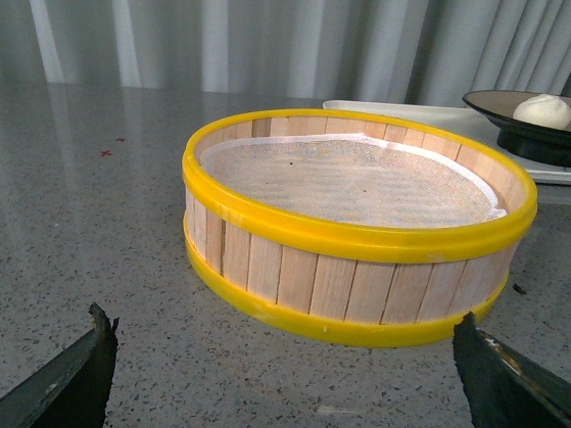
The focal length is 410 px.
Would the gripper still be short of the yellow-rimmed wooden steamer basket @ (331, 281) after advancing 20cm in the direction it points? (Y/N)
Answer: N.
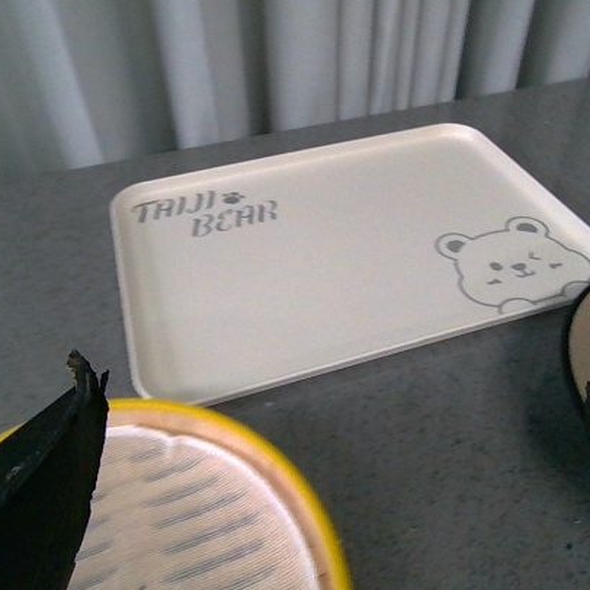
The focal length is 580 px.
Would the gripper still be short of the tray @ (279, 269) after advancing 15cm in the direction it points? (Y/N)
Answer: Y.
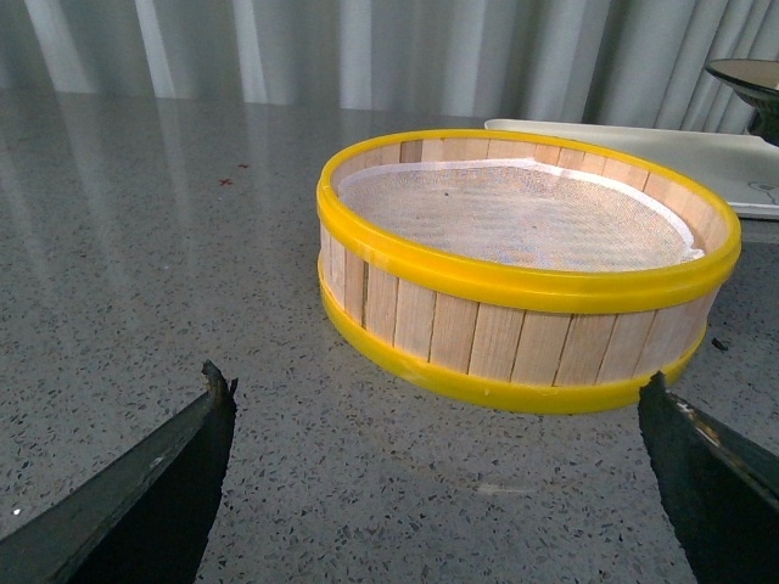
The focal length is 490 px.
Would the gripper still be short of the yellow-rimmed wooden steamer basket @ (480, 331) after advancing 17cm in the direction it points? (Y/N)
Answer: N.
